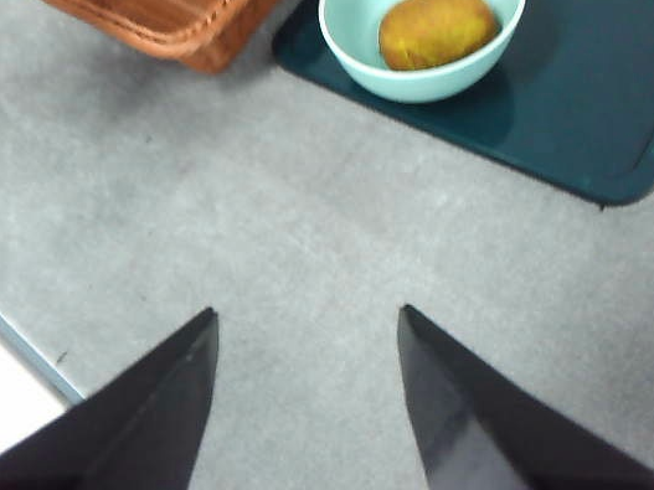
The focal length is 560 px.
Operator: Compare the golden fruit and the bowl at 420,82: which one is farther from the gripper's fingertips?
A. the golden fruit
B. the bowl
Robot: A.
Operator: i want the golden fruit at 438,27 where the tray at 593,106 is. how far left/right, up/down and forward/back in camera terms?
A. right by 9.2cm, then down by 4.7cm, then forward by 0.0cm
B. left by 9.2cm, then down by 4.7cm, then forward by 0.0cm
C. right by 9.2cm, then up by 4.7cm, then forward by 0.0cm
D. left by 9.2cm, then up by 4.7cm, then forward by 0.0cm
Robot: A.
